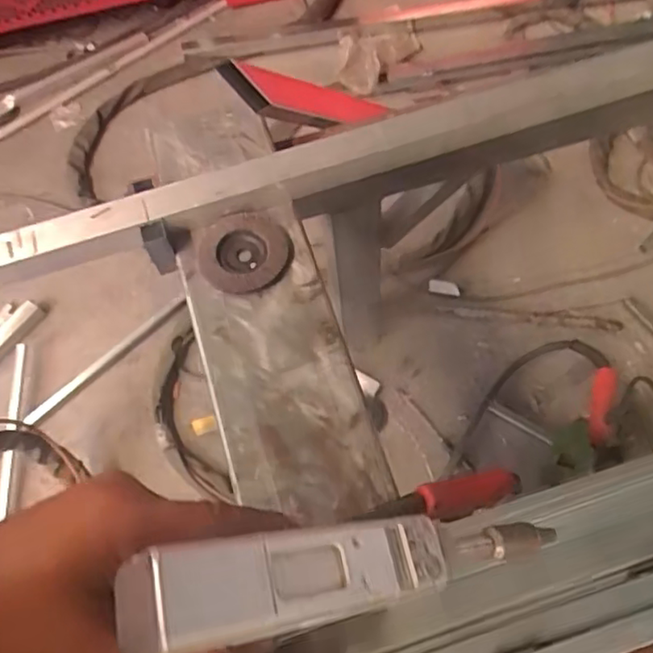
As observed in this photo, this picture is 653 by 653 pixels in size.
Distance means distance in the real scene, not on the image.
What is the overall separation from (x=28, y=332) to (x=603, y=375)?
49.16 inches

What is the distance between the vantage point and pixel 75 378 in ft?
4.795

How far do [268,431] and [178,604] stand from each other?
1.404 feet

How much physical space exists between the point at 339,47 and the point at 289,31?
0.197 m

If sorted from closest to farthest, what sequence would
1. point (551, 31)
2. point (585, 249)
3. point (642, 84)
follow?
point (642, 84), point (585, 249), point (551, 31)

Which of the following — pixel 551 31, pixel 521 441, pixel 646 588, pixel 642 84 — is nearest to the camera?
pixel 646 588

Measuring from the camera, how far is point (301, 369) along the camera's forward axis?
0.652 meters

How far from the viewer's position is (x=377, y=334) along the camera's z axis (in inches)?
57.14

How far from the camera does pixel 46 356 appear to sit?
1473 millimetres

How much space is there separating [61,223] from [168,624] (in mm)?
592

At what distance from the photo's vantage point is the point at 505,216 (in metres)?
1.529

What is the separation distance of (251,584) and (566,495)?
1.115ft

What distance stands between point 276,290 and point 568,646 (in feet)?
1.404

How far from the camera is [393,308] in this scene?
1475 millimetres

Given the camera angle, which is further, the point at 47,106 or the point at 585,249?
the point at 47,106

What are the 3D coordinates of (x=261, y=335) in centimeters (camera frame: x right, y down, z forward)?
(-6.9, 1.0, 67.2)

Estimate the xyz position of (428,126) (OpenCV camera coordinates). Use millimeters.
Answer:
(117, -229, 724)

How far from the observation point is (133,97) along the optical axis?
5.806 feet

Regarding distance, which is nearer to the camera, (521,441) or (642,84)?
(642,84)

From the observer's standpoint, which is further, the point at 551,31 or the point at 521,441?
the point at 551,31

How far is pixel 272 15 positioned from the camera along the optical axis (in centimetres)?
203.9

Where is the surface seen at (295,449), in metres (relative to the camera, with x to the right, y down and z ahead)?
(-0.031, 0.122, 0.634)

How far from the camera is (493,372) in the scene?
137.7cm
